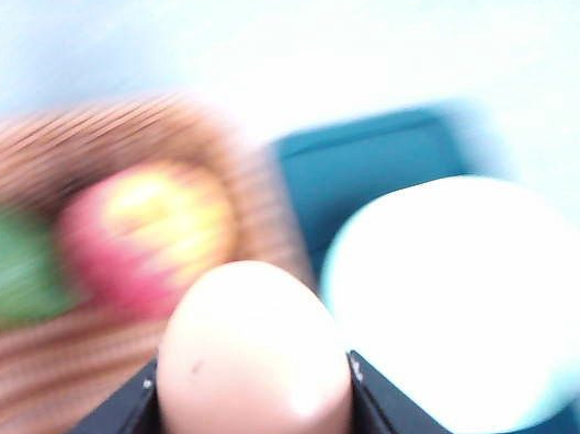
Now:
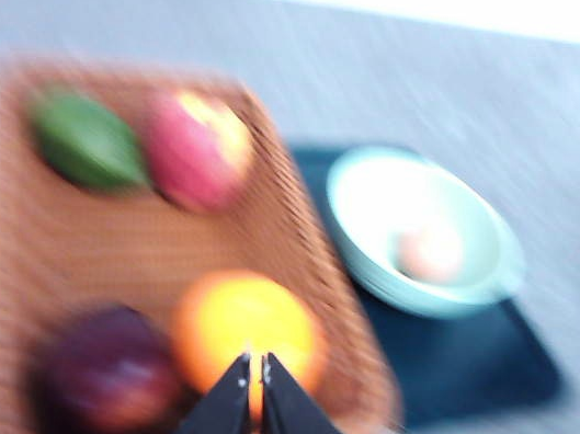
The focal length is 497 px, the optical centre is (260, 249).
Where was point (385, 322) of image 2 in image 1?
hidden
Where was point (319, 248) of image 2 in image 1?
hidden
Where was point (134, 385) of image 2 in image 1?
out of view
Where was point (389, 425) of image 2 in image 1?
out of view
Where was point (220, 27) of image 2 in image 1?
out of view
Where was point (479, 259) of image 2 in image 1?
[522, 334]
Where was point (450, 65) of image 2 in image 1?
out of view
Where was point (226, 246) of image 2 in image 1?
hidden
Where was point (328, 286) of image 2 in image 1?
out of view
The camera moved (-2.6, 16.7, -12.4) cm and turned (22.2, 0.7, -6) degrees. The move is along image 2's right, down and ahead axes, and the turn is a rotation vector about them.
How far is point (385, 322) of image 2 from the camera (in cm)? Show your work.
Same point in image 1: hidden, so can't triangulate
Depth by eye ≈ 37.4 cm
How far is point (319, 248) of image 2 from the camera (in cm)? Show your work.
Same point in image 1: hidden, so can't triangulate
Depth by eye ≈ 31.6 cm
